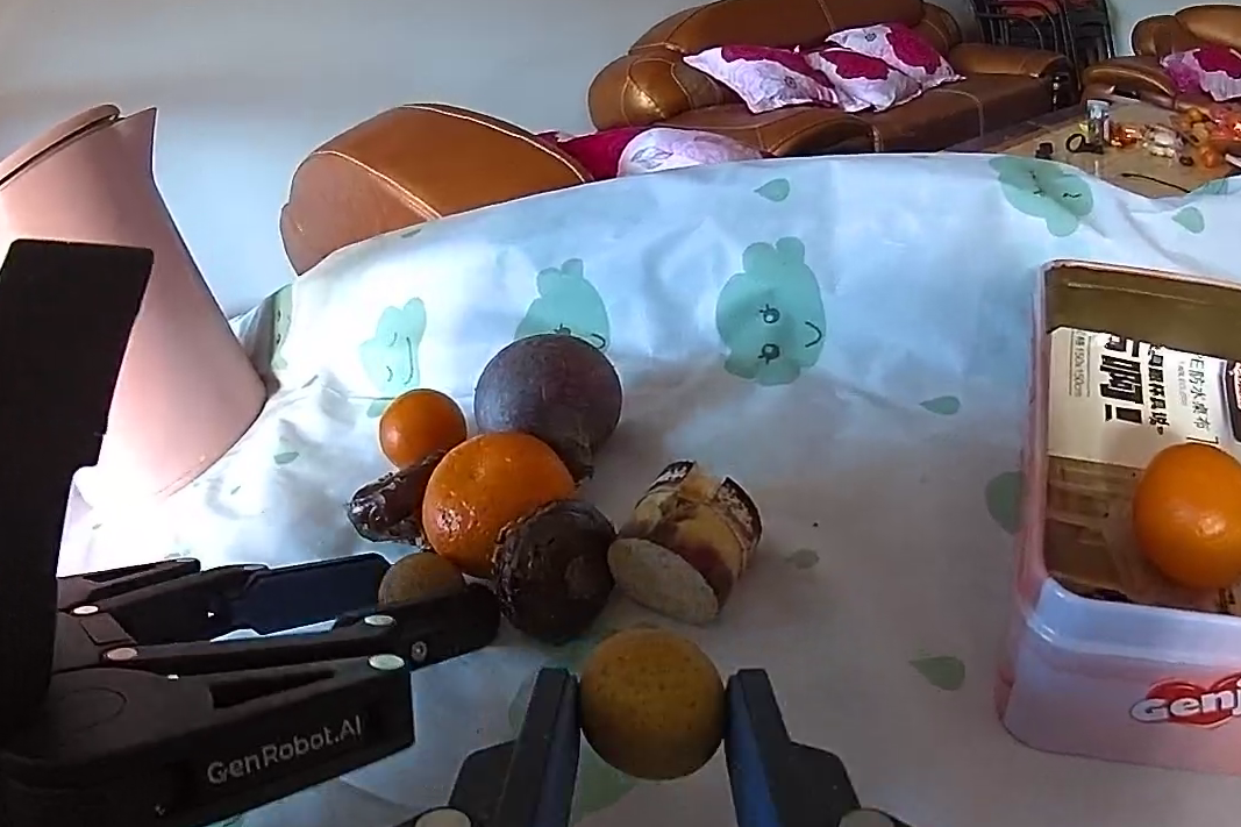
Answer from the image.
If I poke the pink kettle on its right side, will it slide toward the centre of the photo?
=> no
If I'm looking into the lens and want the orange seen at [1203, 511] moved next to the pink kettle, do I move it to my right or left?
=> right
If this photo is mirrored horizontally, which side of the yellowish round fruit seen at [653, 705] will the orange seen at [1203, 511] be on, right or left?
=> left
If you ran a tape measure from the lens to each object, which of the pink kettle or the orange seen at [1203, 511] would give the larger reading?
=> the pink kettle
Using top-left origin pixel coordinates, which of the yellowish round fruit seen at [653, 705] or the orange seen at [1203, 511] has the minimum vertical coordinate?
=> the orange
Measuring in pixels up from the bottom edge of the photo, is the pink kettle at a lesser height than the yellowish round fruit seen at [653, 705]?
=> no
